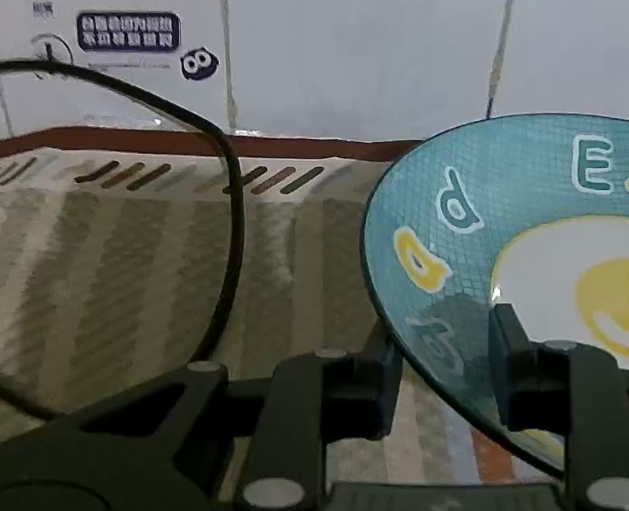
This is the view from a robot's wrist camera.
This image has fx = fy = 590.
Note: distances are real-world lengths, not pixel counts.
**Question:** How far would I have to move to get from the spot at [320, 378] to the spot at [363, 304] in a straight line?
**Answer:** Roughly 6 inches.

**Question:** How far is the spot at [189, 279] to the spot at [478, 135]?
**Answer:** Roughly 6 inches.

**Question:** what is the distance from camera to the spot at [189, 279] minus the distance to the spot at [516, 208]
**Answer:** Roughly 2 inches.

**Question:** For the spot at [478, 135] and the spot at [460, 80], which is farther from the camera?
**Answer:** The spot at [460, 80].

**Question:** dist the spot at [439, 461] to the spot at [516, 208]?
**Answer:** Roughly 4 inches.

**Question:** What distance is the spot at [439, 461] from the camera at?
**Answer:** Roughly 8 inches.

